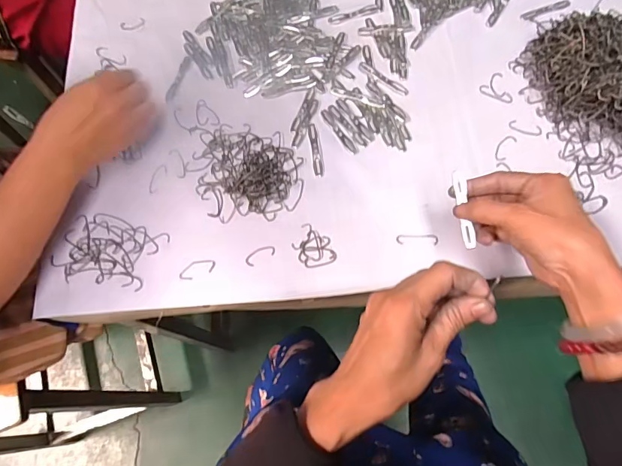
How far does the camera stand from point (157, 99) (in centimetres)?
52.4

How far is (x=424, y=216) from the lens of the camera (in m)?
0.455

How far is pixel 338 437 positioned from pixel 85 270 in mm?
329

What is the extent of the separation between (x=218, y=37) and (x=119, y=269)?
1.066ft

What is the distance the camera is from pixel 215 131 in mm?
504

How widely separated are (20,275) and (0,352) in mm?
169

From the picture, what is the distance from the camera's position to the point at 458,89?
51.5 cm

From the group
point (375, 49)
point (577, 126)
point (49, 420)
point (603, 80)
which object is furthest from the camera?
point (49, 420)

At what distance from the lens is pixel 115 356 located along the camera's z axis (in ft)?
3.878

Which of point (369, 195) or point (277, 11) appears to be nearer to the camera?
point (369, 195)

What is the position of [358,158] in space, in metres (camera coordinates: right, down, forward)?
(0.055, -0.085, 0.485)

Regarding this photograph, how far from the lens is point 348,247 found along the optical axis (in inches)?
17.64

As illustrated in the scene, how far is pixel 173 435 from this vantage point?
1.107 m

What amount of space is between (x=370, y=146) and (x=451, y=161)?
0.307 ft

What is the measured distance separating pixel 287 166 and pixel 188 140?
0.124m

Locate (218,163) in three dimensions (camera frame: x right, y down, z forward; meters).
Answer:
(-0.107, -0.081, 0.488)

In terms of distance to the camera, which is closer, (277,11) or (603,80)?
(603,80)

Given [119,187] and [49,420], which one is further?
[49,420]

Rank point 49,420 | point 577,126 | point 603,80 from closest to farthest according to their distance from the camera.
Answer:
point 603,80 < point 577,126 < point 49,420

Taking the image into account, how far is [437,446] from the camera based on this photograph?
1.647ft

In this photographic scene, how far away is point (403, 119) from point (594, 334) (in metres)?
0.301

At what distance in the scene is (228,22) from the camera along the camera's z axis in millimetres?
557

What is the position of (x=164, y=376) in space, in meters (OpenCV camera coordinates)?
(-0.383, 0.375, 1.094)
